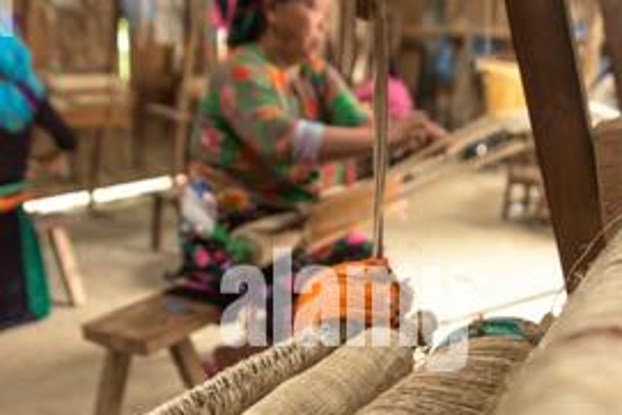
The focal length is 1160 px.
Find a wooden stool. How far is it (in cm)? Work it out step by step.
Location: (145, 340)
Edge pixels: (95, 411), (210, 303)
Size in pixels = √((210 − 95)² + (411 − 303)²) = 158 px
Real size ≈ 36.2 cm
Depth = focal length × real size / size in pixels = 1160 × 36.2 / 158 = 265.8 cm
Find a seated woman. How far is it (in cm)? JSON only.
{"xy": [274, 120], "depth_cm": 247.4}
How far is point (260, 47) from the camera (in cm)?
254.0
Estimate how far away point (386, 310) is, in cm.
174.5
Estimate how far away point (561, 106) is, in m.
1.644
